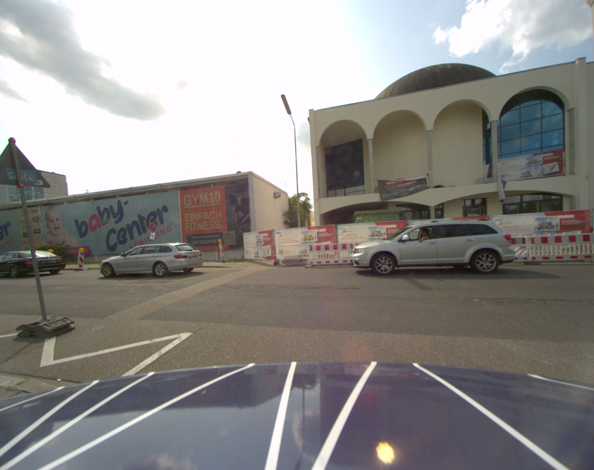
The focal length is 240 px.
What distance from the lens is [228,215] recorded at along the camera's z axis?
862 inches

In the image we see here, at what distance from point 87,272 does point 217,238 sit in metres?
9.57

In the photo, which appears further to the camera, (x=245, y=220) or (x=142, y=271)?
(x=245, y=220)

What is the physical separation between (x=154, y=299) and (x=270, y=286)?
129 inches

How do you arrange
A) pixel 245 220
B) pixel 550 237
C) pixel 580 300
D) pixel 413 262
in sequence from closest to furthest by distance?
pixel 580 300
pixel 413 262
pixel 550 237
pixel 245 220

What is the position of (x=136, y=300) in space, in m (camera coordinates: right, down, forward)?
(-4.55, 1.84, 6.58)

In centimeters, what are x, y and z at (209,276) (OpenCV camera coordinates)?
(-397, 187, 1058)

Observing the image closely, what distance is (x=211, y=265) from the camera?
14735mm

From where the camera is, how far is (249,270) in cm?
1228

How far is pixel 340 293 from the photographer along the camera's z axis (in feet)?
20.3

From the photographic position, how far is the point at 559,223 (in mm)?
10326

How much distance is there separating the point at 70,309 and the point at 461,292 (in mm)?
9953

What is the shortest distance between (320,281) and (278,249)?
579 cm

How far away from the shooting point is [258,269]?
13.0 m

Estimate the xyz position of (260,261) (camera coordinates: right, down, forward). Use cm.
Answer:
(-270, 197, 1741)

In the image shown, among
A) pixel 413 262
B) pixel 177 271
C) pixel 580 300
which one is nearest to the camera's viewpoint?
pixel 580 300

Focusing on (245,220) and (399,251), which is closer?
(399,251)

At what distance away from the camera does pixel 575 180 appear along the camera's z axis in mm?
15989

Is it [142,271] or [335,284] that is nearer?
[335,284]

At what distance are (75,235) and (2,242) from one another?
40.7ft

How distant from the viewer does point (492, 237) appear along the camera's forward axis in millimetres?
7466

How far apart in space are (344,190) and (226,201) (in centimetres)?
1221

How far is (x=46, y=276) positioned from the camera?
13399 millimetres
